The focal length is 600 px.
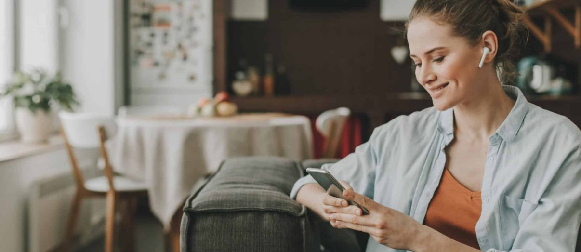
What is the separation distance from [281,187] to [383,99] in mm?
3053

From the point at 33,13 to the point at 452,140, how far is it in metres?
3.16

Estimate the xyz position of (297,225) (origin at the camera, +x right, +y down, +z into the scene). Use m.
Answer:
(0.02, 0.21, 1.27)

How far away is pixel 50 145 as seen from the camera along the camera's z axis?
3223 mm

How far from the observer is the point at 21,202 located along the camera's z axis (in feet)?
9.15

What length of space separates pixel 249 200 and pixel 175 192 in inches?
71.5

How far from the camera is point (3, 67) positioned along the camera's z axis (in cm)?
332

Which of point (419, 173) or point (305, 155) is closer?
point (419, 173)

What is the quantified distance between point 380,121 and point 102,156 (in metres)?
2.21

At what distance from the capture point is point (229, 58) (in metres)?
5.02

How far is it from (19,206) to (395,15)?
10.7ft

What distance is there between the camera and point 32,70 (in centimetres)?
321

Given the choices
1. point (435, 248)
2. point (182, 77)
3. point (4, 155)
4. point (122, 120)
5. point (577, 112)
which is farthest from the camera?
point (182, 77)

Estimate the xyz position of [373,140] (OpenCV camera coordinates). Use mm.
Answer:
(196, 35, 1425)

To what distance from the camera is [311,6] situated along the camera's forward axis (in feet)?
16.1

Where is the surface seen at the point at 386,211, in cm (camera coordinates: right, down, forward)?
(18, 16, 115)

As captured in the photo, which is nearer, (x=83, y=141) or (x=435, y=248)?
(x=435, y=248)

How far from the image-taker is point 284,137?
3.19 meters

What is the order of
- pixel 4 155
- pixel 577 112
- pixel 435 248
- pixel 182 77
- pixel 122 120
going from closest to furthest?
pixel 435 248
pixel 4 155
pixel 122 120
pixel 577 112
pixel 182 77

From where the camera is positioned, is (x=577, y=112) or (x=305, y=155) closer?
(x=305, y=155)

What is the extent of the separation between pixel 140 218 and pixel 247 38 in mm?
1688

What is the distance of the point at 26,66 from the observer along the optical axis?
3.66 meters

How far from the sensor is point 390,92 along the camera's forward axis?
5055 mm
